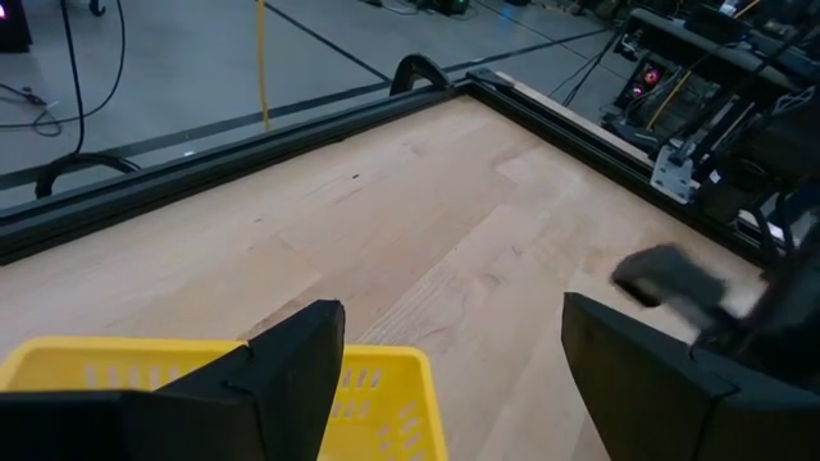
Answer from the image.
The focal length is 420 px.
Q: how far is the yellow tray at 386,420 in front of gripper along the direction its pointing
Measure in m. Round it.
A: 0.06 m more.
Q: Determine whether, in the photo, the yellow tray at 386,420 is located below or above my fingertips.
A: In the photo, the yellow tray at 386,420 is below the fingertips.
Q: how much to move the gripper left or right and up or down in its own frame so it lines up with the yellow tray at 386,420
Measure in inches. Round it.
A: In gripper coordinates, pointing the fingers straight at the yellow tray at 386,420 calls for a shift of 1 in to the left and 4 in down.
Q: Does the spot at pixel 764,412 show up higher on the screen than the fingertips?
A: No.
